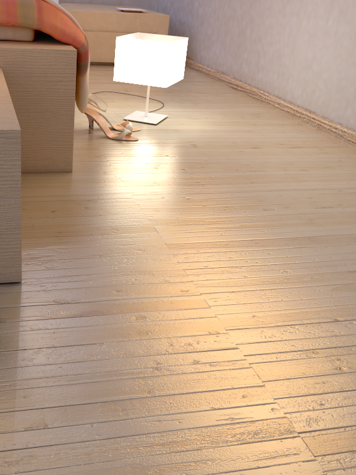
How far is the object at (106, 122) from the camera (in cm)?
204.8
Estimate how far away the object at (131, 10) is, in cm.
367.6
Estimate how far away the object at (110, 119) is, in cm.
214.0
